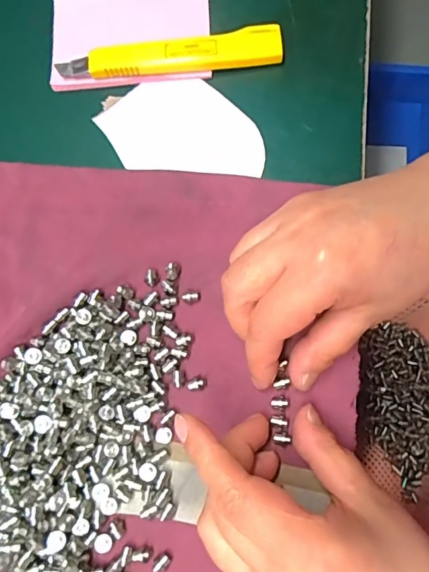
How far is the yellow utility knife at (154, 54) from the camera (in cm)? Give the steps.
Opposite edges: (57, 73), (283, 42)
Actual span across the line of sight ~ 13.3 cm
Apparent span = sqrt((283 - 57)**2 + (73 - 42)**2) = 228 px
Focal length ~ 480 px
Depth = focal length * actual span / apparent span = 480 * 13.3 / 228 = 28.0 cm
